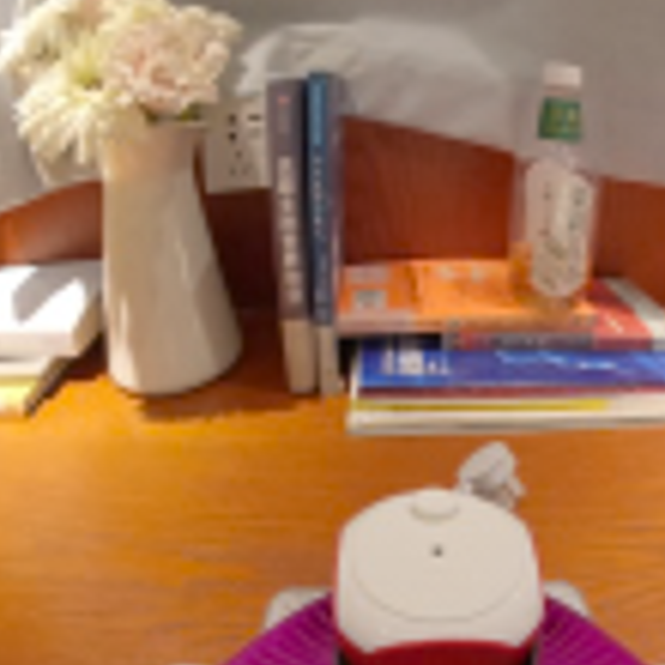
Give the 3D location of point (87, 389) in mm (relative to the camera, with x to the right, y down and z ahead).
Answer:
(-232, 47, 455)

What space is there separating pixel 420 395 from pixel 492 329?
3.47 inches

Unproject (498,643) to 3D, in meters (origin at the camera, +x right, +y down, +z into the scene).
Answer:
(0.035, 0.069, 0.098)

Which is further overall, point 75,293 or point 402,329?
point 75,293

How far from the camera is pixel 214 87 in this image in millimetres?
307

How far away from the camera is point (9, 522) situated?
0.300 meters

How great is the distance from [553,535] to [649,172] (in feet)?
1.015

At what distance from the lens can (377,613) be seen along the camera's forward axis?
0.347ft

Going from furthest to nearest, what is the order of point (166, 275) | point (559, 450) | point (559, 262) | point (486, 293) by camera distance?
point (486, 293)
point (166, 275)
point (559, 262)
point (559, 450)

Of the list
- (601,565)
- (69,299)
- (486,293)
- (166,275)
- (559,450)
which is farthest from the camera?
(69,299)

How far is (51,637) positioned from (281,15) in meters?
0.540

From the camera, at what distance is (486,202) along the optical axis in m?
0.507

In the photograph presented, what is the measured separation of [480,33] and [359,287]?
28.1 centimetres

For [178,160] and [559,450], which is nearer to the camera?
[559,450]

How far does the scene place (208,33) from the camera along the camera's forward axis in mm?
308

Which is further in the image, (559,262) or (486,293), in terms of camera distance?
(486,293)

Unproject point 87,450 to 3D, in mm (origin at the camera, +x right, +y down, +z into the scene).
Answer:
(-193, 84, 371)

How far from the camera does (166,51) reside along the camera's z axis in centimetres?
29.1

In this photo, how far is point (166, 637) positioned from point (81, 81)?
0.340 meters

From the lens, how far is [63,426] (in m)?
0.406

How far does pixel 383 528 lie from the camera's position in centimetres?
12.7

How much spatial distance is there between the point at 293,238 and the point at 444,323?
0.137 metres

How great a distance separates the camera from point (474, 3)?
438 millimetres
